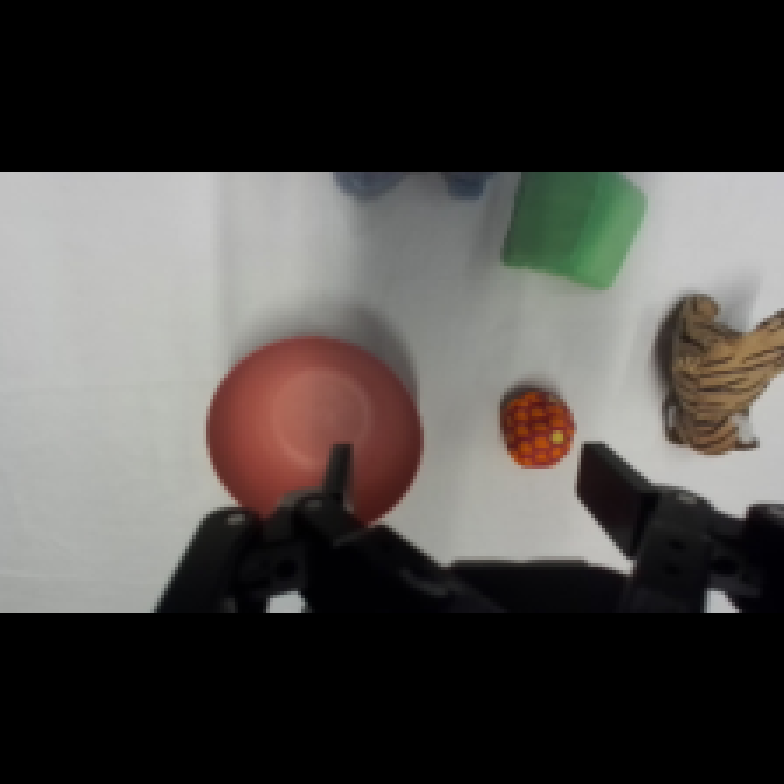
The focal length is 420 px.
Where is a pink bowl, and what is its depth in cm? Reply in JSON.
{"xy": [274, 421], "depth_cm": 39.8}
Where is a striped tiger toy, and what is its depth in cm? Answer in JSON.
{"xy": [719, 372], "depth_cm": 32.5}
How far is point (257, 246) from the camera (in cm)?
35.5
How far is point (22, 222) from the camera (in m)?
0.346
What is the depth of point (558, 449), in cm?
35.8
